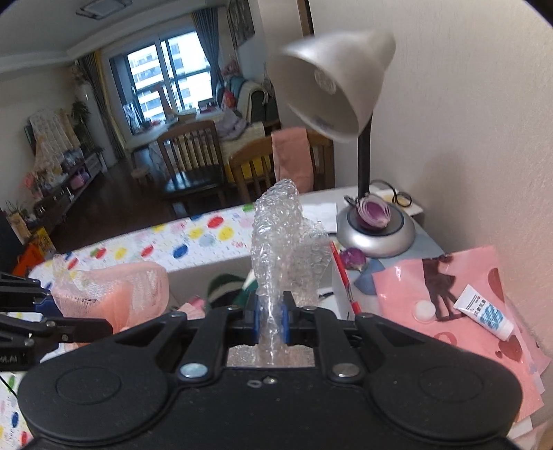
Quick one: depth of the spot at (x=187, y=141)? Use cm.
Close to 167 centimetres.

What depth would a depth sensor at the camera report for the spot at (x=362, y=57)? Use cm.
20 centimetres or so.

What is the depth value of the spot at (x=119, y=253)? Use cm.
Somewhere near 60 centimetres.

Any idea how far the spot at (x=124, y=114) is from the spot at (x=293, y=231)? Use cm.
Estimated: 496 centimetres.

